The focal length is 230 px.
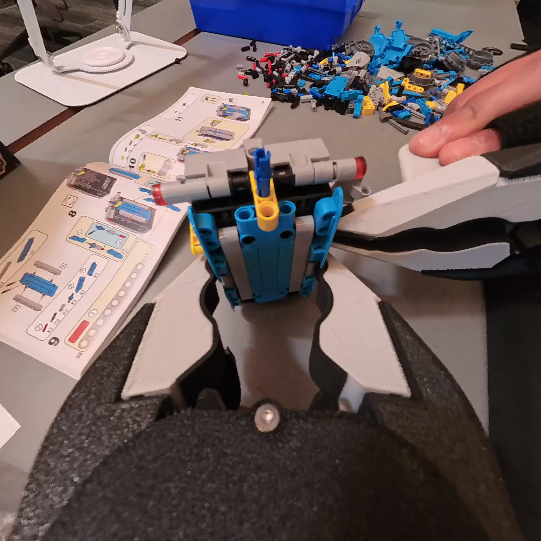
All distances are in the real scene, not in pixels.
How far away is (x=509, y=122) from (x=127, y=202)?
256mm

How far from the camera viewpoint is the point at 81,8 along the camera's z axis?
2.372 m

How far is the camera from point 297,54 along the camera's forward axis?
14.91 inches

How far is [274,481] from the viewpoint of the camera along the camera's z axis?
0.042 metres

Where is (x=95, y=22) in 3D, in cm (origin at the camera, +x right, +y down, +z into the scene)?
(-167.6, -237.6, 217.6)

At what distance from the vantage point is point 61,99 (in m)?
0.312

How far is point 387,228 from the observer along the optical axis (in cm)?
10.0

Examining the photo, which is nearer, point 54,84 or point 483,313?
point 483,313

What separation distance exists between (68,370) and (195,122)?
0.289m

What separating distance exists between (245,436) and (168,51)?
555 mm

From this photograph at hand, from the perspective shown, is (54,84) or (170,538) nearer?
(170,538)

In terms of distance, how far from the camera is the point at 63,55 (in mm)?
370

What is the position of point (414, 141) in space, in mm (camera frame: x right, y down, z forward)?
(74, -66, 116)

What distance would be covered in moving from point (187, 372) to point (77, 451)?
2.6cm

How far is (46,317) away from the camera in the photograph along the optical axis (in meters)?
0.169

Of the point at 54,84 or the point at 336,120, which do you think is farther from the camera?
the point at 54,84

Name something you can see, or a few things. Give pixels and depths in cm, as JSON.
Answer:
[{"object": "blue bin", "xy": [272, 20], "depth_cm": 38.7}, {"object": "white stand", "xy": [99, 58], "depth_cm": 35.5}, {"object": "open instruction booklet", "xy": [117, 234], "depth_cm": 19.7}, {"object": "blue pin", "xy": [263, 185], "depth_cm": 7.5}, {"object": "grey table", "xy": [410, 292], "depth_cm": 18.5}]

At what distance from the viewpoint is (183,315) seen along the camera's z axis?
0.275 feet
